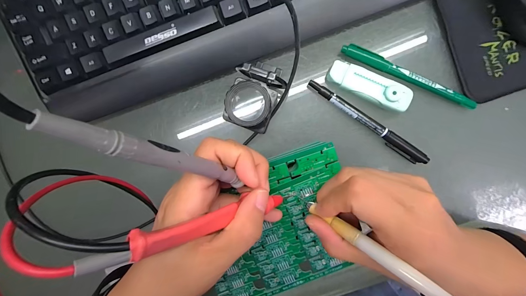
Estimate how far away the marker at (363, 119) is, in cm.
23.5
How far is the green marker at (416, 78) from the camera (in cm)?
23.1
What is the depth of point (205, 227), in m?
0.138
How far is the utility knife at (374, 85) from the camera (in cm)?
23.0
